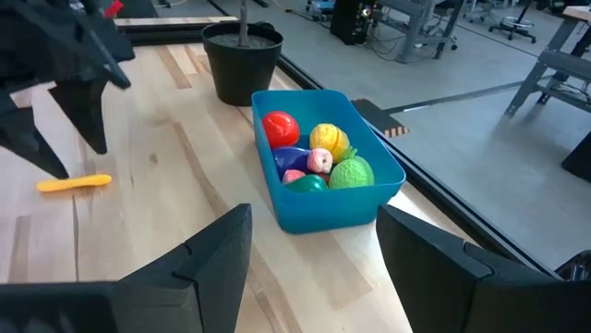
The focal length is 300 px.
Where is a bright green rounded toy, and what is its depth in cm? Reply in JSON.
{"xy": [352, 175], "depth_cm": 31.2}
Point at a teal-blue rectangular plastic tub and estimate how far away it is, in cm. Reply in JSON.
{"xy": [310, 212], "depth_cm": 27.7}
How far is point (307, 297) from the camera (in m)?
0.254
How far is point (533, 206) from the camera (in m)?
1.647
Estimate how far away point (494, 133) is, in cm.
219.2
